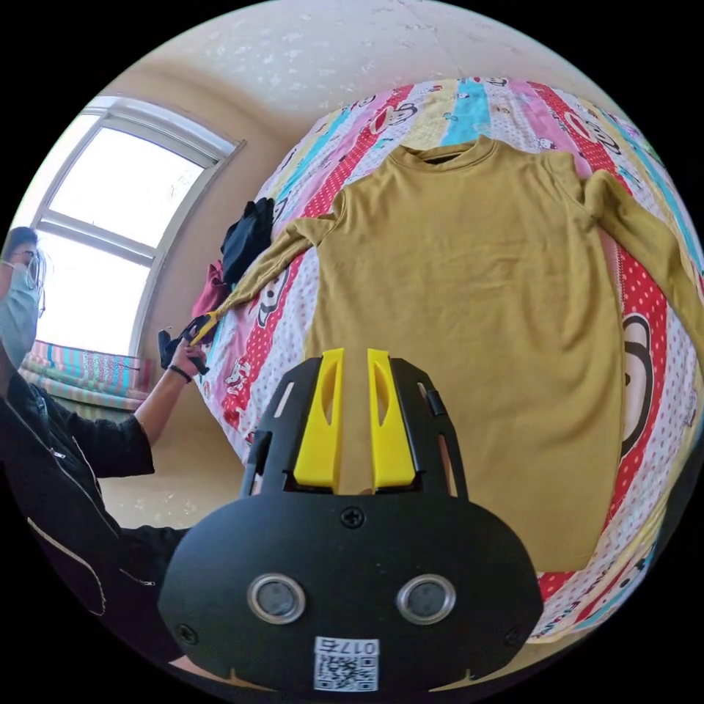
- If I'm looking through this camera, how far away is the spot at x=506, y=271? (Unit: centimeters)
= 21
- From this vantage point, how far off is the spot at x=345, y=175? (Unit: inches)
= 17
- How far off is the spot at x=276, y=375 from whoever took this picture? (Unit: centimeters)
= 41
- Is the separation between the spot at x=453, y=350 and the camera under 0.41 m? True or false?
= True.
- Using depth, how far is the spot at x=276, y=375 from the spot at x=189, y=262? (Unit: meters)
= 1.32
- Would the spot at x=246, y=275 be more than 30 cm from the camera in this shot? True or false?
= True.
